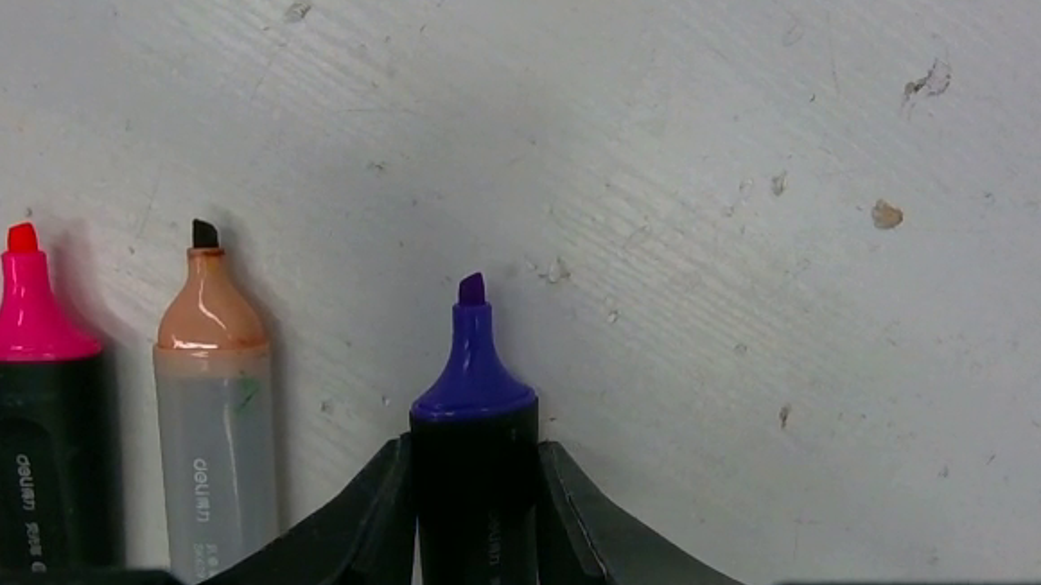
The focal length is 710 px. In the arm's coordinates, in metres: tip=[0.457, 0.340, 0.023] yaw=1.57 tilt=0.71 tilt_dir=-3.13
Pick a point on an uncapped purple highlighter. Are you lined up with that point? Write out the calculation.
Uncapped purple highlighter: pixel (474, 537)
Going straight down, the gripper lands at: (474, 417)
Offset right in the picture: about 0.000 m
Offset up in the picture: about -0.023 m
Picture right, in the arm's axes = (cos(yaw), sin(yaw)) = (cos(1.57), sin(1.57)) = (0.001, 1.000)
Picture up, in the arm's axes = (-sin(yaw), cos(yaw)) = (-1.000, 0.001)
Move = offset right * picture right + offset up * picture up = 0.000 * (0.001, 1.000) + (-0.023) * (-1.000, 0.001) = (0.023, 0.000) m
Goal = tip + move = (0.457, 0.340) + (0.023, 0.000) = (0.480, 0.340) m
Length of the move = sqrt(0.023^2 + 0.000^2) = 0.023 m
Lined up (within 0.02 m)? 0.023 >= 0.02, so no
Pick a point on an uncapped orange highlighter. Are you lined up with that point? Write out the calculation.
Uncapped orange highlighter: pixel (216, 411)
Going straight down, the gripper lands at: (474, 417)
Offset right in the picture: about -0.052 m
Offset up in the picture: about 0.003 m
Picture right, in the arm's axes = (cos(yaw), sin(yaw)) = (cos(1.57), sin(1.57)) = (0.001, 1.000)
Picture up, in the arm's axes = (-sin(yaw), cos(yaw)) = (-1.000, 0.001)
Move = offset right * picture right + offset up * picture up = -0.052 * (0.001, 1.000) + 0.003 * (-1.000, 0.001) = (-0.003, -0.052) m
Goal = tip + move = (0.457, 0.340) + (-0.003, -0.052) = (0.454, 0.288) m
Length of the move = sqrt((-0.003)^2 + (-0.052)^2) = 0.052 m
Lined up (within 0.02 m)? 0.052 >= 0.02, so no
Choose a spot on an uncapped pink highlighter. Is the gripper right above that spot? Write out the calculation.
Uncapped pink highlighter: pixel (36, 411)
Going straight down, the gripper lands at: (474, 417)
Offset right in the picture: about -0.088 m
Offset up in the picture: about 0.003 m
Picture right, in the arm's axes = (cos(yaw), sin(yaw)) = (cos(1.57), sin(1.57)) = (0.001, 1.000)
Picture up, in the arm's axes = (-sin(yaw), cos(yaw)) = (-1.000, 0.001)
Move = offset right * picture right + offset up * picture up = -0.088 * (0.001, 1.000) + 0.003 * (-1.000, 0.001) = (-0.003, -0.088) m
Goal = tip + move = (0.457, 0.340) + (-0.003, -0.088) = (0.454, 0.252) m
Length of the move = sqrt((-0.003)^2 + (-0.088)^2) = 0.088 m
Lined up (within 0.02 m)? 0.088 >= 0.02, so no
